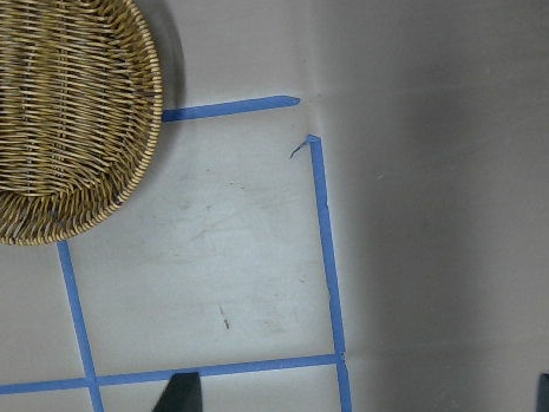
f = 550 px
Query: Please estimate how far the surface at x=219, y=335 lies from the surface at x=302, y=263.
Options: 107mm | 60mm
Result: 107mm
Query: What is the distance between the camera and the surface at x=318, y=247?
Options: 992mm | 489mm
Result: 489mm
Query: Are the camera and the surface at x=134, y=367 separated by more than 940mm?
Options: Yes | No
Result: No
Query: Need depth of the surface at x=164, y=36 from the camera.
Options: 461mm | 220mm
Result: 461mm
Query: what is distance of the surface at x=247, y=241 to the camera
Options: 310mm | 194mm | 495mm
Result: 495mm
